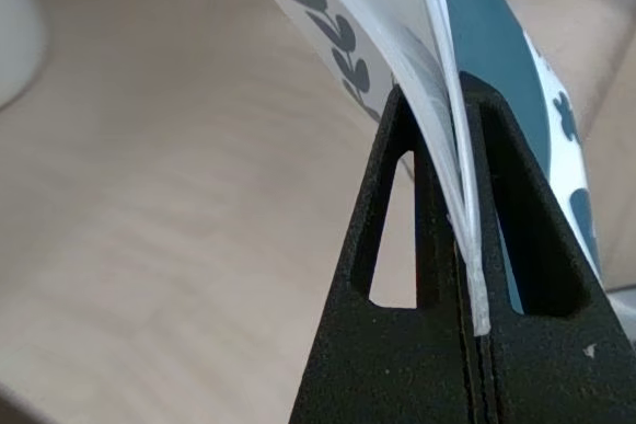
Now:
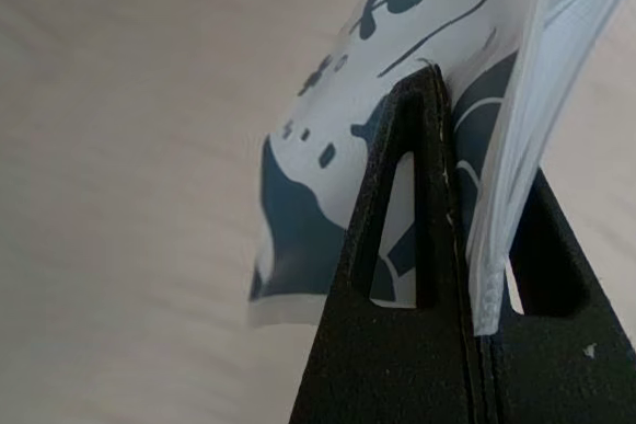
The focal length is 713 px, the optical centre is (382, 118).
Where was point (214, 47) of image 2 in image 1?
out of view
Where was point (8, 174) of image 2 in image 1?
[116, 52]
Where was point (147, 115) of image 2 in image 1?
[204, 18]
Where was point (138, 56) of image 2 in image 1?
out of view
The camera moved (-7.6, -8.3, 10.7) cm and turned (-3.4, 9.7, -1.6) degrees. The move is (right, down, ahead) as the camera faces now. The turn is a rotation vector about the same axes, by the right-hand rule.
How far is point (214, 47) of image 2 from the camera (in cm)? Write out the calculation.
In image 1: out of view, so can't triangulate
Estimated depth ~ 29.3 cm
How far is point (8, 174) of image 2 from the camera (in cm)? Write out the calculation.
In image 1: (116, 52)
Lens distortion: small
Without the rotation = (116, 52) rotated by (3.4, -9.7, 1.6) degrees = (-32, -8)
Disparity in y = -8 - 174 = -182 px
Pixels from centre = -8 - 118 = -126 px
Depth = (focal length * move down - pixels from centre * move ahead) / disparity = (713 * (-8.3) - (-126) * 10.7) / (-182) = (-5917.9 - (-1348.2)) / (-182) = -4569.7 / (-182) = 25.1 cm
